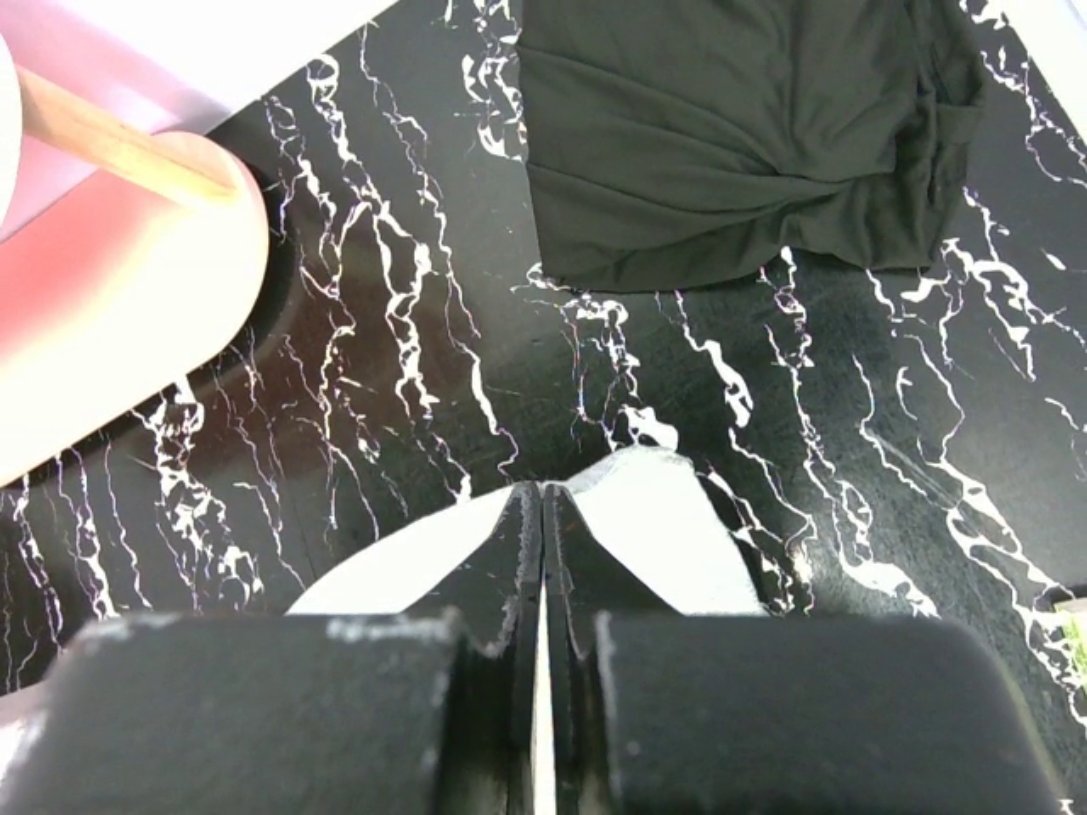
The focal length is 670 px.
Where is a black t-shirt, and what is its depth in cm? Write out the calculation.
Pixel: (749, 136)
Edges: (529, 146), (967, 146)
Size in the image = 967 - 529 = 438 px
Real size ~ 22.9 cm
Distance = focal length * real size / size in the image = 670 * 22.9 / 438 = 35.0 cm
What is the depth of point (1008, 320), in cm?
33.3
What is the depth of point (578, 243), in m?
0.378
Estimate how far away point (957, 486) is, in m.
0.336
